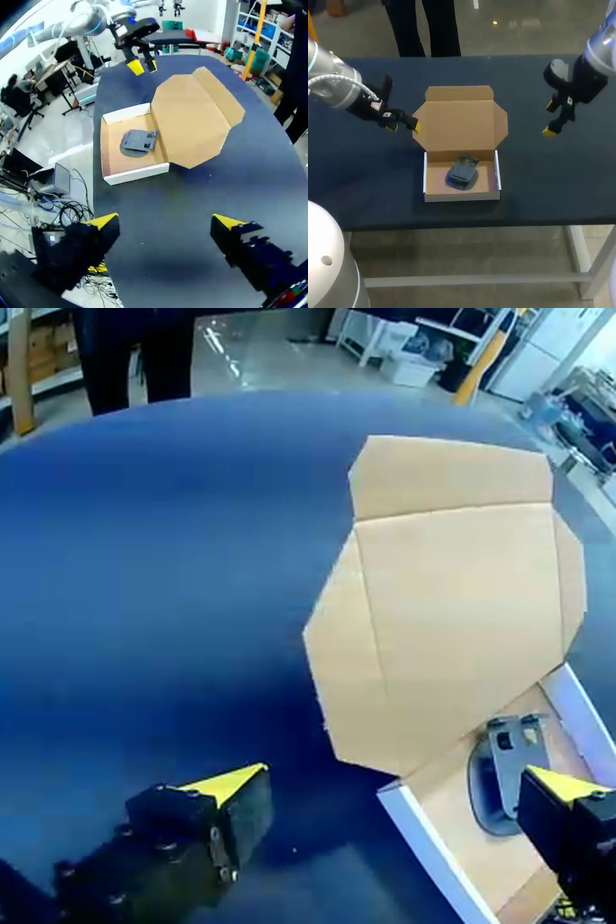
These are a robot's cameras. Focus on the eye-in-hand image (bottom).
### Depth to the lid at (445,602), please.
~18.1 cm

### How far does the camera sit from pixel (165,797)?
~7.6 cm

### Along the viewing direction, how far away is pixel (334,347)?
~266.1 cm

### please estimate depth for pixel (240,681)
~23.4 cm

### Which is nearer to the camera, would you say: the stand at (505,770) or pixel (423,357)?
the stand at (505,770)

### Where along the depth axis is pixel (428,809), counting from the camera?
~20.5 cm

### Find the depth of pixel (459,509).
~17.9 cm

